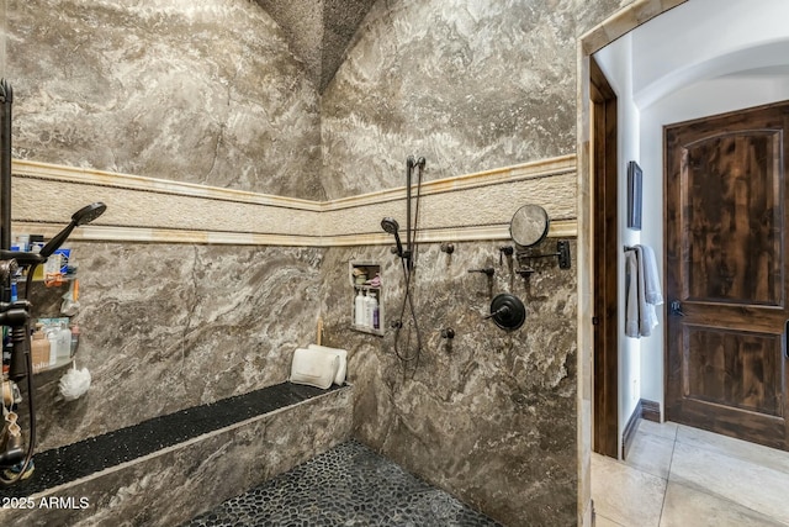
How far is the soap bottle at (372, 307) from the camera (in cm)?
218.0
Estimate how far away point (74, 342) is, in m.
1.520
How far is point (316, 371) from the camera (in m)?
2.238
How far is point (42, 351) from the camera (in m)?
1.401
